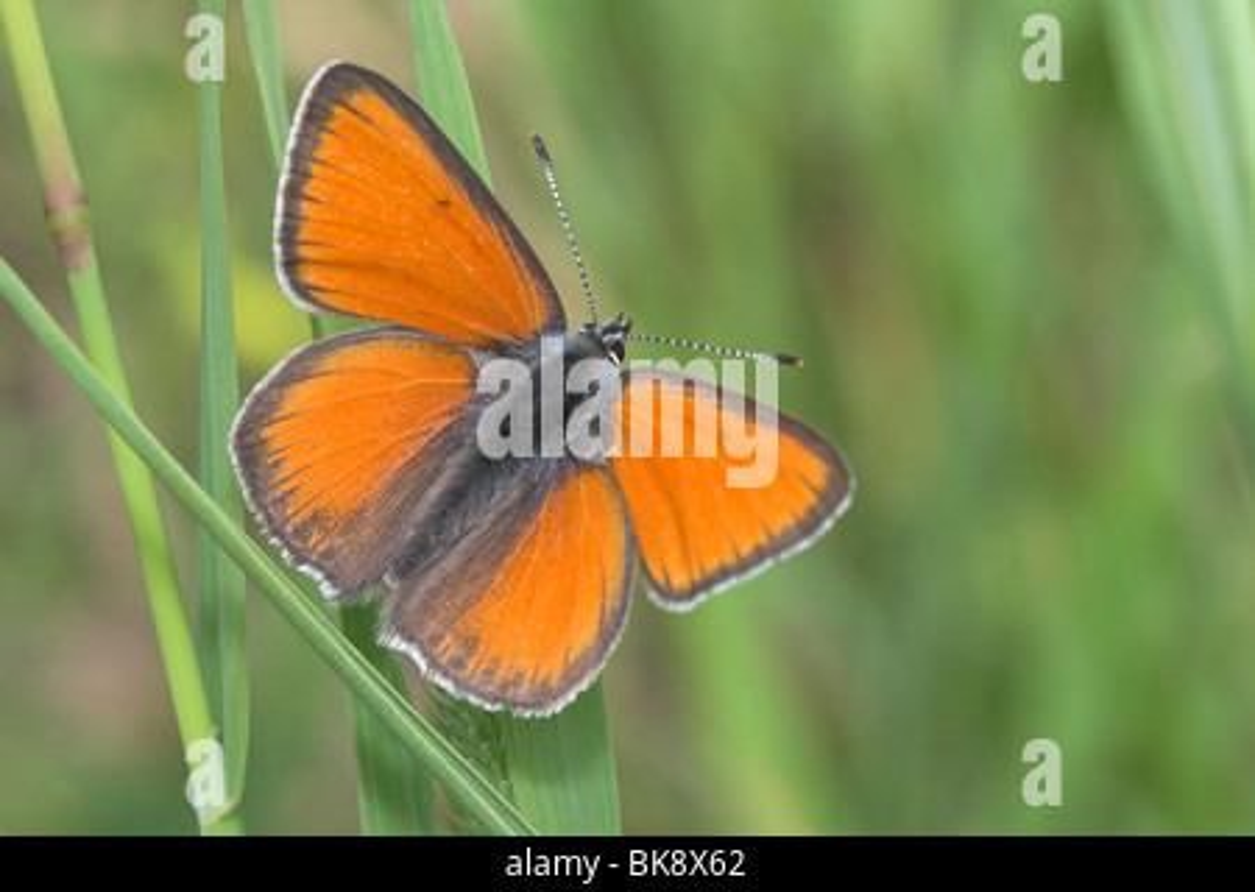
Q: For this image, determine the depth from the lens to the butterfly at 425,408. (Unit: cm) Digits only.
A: 10.3
